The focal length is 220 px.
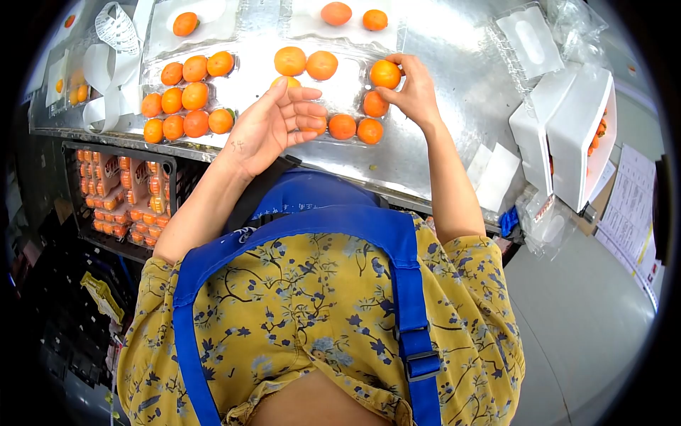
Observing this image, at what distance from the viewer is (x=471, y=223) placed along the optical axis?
0.935 feet

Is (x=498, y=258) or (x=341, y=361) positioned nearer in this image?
(x=341, y=361)

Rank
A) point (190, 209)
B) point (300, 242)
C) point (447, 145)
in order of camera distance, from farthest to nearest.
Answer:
1. point (447, 145)
2. point (190, 209)
3. point (300, 242)

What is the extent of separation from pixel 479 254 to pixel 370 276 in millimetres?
179

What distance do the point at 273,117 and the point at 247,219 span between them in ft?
0.428

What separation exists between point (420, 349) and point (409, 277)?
0.198ft

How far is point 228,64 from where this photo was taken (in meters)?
0.272

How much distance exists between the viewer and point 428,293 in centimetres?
18.8

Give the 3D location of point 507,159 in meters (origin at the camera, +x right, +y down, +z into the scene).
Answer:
(0.504, -0.152, 0.488)

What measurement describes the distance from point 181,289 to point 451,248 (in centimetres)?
32.2

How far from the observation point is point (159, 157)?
32.2 cm

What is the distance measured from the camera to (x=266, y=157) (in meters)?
0.247

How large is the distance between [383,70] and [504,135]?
16.57 inches

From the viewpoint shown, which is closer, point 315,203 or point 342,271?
point 342,271

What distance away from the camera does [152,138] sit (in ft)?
0.947

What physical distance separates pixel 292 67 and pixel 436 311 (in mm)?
372

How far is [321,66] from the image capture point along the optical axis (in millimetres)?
290

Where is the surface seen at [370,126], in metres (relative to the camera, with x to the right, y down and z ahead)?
(0.059, -0.152, 0.371)

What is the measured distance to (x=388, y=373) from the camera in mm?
122

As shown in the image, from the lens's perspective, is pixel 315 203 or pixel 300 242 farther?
pixel 315 203

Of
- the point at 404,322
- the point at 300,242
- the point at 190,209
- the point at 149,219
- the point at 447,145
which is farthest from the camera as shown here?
the point at 149,219

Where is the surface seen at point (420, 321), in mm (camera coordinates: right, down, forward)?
(64, 86, 145)

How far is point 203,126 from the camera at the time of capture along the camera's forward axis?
314mm
